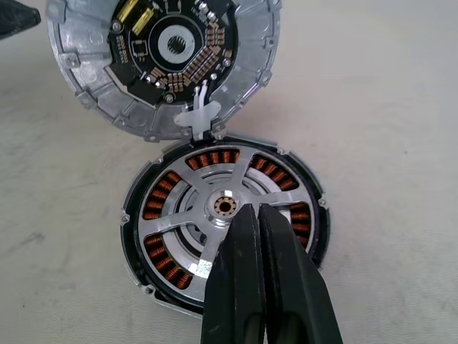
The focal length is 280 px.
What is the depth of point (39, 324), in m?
0.122
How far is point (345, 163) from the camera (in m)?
0.171
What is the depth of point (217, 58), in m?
0.126
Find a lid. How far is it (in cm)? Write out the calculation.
Location: (167, 68)
Edges: (61, 70), (270, 70)
Size in the image = 270 - 61 = 209 px
Physical size ≈ 8.8 cm
Distance from the camera = focal length · physical size / size in the image = 280 · 8.8 / 209 = 11.8 cm
